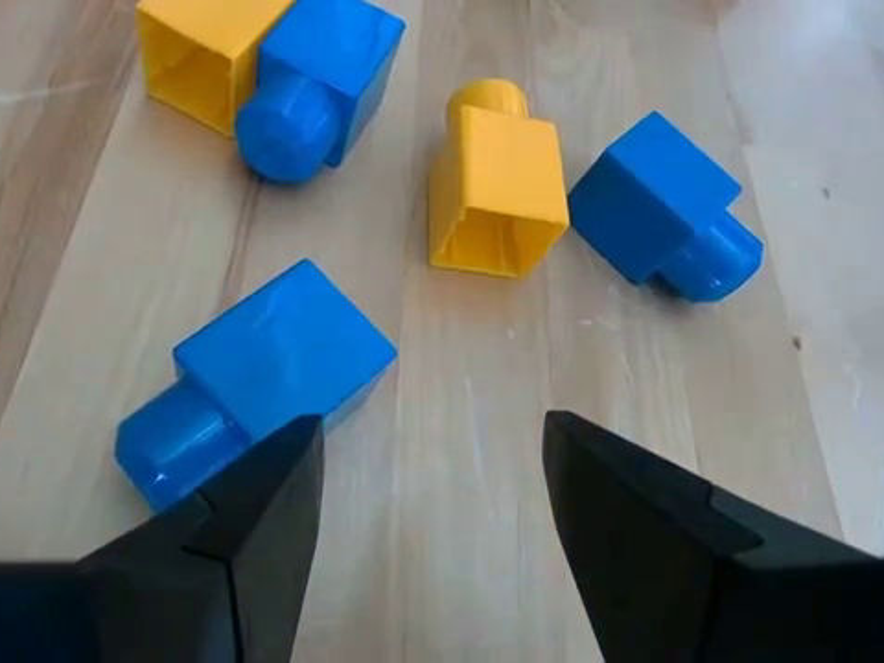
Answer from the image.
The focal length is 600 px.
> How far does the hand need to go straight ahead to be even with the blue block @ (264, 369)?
1.9 cm
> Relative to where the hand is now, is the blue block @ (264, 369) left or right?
left
